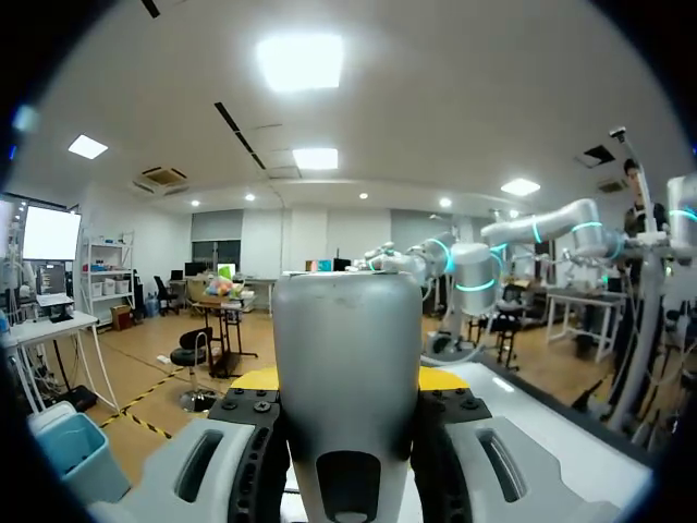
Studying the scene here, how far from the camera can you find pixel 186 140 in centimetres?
190.5

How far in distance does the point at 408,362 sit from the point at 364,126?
105.97 inches

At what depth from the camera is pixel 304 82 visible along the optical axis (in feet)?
4.482

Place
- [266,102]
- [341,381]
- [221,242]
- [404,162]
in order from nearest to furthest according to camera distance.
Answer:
[341,381]
[266,102]
[404,162]
[221,242]

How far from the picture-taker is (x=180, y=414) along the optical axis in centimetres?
108.4

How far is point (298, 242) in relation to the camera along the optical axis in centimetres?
506.0

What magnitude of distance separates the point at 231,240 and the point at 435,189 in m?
4.529

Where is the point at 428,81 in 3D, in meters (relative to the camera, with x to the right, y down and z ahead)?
(0.629, -1.589, 1.382)

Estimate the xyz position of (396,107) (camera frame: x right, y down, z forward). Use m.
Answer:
(0.423, -1.594, 1.828)

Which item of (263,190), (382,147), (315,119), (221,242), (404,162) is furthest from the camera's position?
(221,242)

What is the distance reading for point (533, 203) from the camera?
157.93 inches

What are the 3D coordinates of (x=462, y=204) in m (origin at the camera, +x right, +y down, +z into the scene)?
(2.472, -1.491, 4.701)

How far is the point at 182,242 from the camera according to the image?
4.499m

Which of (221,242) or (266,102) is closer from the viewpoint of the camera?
(266,102)

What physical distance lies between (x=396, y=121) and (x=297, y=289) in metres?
2.615

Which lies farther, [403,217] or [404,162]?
[403,217]

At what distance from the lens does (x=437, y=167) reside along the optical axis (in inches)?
123.69

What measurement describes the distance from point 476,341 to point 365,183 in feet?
9.978

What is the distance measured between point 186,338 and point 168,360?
4.550 feet

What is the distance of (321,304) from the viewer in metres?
0.067

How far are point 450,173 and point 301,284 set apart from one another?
3.964 metres

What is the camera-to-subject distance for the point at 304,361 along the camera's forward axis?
67 mm
